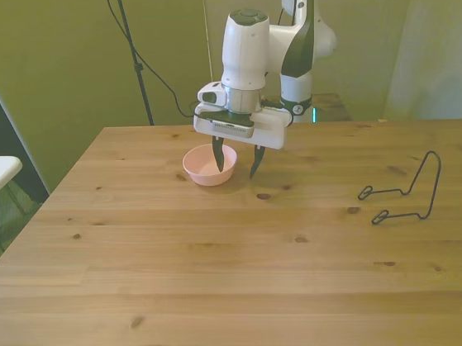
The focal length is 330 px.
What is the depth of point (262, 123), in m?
0.660
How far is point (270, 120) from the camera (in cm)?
64.8
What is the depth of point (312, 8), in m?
0.672
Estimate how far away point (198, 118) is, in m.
0.693
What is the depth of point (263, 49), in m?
0.585
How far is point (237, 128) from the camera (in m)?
0.679
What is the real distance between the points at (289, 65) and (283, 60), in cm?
1.5
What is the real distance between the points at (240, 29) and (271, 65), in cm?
12.3
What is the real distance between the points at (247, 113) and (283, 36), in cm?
16.5
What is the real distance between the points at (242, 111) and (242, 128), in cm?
5.4
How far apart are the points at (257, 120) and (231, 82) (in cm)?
9.5
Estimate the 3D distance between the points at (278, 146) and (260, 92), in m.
0.119
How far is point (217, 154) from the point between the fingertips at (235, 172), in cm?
6.1
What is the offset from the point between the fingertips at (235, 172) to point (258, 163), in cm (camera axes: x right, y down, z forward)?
5.0, -2.1, -4.2
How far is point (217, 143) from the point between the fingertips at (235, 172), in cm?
8.5
